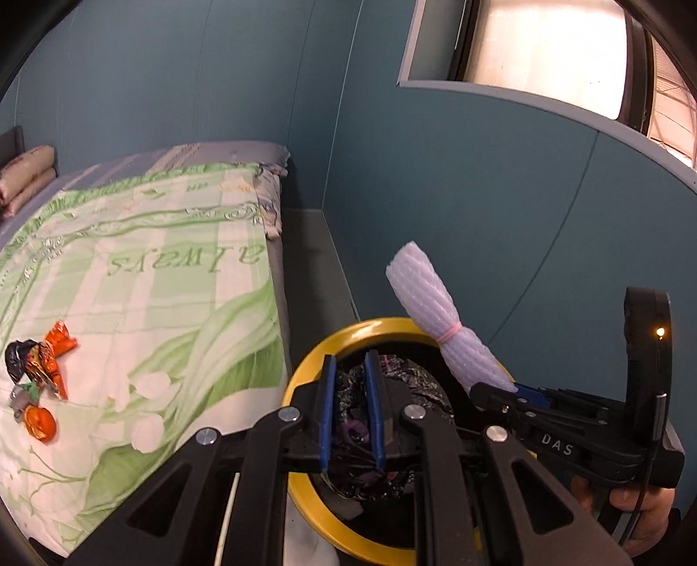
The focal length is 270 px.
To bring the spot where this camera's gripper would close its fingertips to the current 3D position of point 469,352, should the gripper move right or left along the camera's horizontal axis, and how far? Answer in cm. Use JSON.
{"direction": "right", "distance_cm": 9.2}

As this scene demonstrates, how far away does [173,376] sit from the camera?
27.0 cm

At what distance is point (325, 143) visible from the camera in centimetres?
145.6

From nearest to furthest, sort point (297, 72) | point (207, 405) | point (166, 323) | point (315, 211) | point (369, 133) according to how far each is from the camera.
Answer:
point (207, 405) → point (166, 323) → point (369, 133) → point (297, 72) → point (315, 211)

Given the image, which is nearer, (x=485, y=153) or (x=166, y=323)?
(x=166, y=323)

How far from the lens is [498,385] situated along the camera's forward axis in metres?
0.177

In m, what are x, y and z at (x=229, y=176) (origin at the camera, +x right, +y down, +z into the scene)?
(-0.354, -0.358, 0.687)

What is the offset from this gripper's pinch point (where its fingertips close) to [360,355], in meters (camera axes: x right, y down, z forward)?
(0.014, 0.032, 0.168)

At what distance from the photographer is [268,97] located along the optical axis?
117.7cm

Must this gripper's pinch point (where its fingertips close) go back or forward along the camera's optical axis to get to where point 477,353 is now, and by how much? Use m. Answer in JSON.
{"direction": "forward", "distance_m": 0.054}

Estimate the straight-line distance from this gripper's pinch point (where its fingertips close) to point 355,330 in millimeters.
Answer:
162

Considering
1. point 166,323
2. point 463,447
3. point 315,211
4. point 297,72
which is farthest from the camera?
point 315,211

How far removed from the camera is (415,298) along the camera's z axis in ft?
0.659

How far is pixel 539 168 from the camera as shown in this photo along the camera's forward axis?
0.938 ft

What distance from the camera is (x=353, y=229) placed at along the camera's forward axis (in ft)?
3.759

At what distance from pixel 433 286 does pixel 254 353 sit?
247 mm

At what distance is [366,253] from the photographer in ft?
3.305

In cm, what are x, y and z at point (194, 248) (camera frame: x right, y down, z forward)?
(-30.0, -9.2, 45.7)

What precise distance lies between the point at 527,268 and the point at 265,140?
1559mm

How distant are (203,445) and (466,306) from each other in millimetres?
499

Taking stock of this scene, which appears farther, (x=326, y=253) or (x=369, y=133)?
(x=326, y=253)

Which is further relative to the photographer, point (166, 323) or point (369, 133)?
point (369, 133)

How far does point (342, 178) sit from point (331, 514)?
1.378m

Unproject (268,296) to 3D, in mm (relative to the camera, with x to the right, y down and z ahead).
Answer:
(-130, 0, 422)

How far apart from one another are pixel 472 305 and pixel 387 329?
0.810 ft

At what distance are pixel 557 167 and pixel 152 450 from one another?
0.611 meters

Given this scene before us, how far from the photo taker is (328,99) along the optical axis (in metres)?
1.264
